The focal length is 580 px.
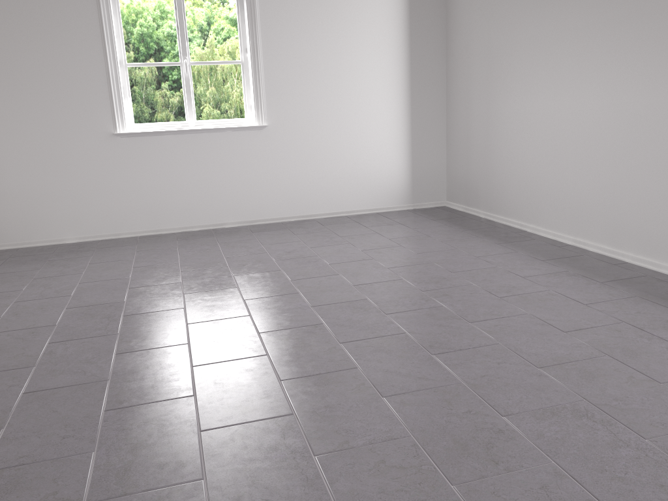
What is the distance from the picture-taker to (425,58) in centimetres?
526

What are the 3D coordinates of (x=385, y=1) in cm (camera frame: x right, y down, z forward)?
(45, -217, 505)

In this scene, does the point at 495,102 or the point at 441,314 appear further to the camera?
the point at 495,102

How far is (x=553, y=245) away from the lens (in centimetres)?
389

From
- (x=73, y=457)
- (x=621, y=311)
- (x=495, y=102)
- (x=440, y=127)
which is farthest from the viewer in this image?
(x=440, y=127)

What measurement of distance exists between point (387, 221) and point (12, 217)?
304 centimetres

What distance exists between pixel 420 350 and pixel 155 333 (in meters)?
1.21

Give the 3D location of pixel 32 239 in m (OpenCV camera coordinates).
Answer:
(-2.43, -0.09, 4.67)

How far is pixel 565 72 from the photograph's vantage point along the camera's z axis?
3776 millimetres

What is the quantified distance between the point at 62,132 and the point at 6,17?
892 mm

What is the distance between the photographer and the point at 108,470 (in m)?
1.63

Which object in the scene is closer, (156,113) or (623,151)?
(623,151)

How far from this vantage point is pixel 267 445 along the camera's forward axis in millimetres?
1709

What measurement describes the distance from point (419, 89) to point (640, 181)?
249 centimetres

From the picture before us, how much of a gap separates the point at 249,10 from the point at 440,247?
8.37ft

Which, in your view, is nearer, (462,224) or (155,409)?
(155,409)

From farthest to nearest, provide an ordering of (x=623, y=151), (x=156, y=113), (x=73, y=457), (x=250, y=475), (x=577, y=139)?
(x=156, y=113)
(x=577, y=139)
(x=623, y=151)
(x=73, y=457)
(x=250, y=475)

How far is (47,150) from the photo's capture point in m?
4.56

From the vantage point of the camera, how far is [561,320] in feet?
8.40

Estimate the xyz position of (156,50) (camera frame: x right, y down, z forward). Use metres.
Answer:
(-1.48, -1.66, 4.82)

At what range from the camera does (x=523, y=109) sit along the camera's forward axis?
4261mm

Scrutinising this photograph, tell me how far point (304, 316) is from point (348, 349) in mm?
465

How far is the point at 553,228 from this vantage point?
408cm
